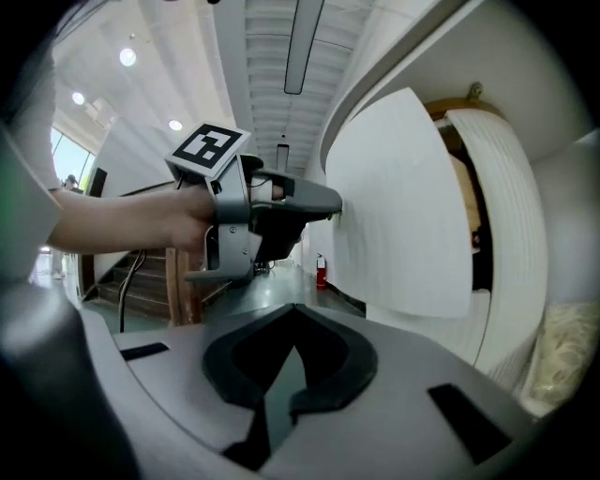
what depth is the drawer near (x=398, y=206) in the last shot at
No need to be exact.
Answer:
About 12cm
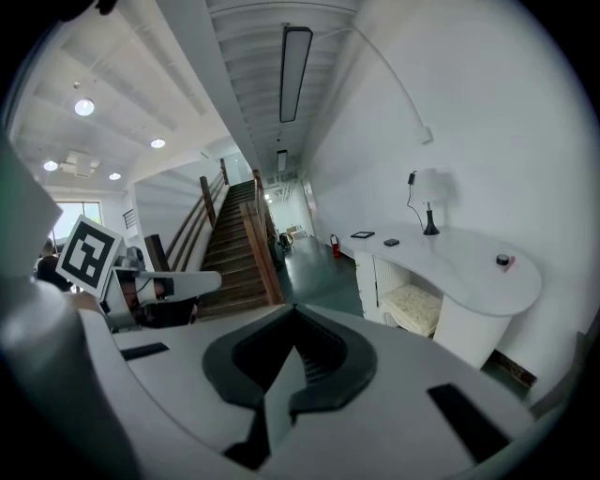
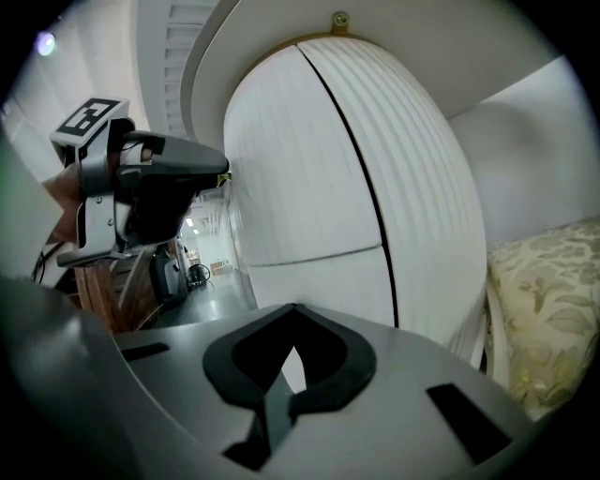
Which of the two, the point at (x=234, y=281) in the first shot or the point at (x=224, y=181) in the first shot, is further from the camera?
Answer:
The point at (x=234, y=281) in the first shot
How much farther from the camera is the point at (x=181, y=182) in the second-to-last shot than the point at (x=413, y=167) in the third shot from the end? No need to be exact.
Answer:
233cm
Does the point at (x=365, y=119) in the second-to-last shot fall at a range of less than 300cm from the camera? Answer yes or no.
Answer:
Yes
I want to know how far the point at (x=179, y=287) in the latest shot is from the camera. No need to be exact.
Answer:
About 167cm
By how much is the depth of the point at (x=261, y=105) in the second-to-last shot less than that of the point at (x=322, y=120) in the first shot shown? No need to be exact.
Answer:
46cm
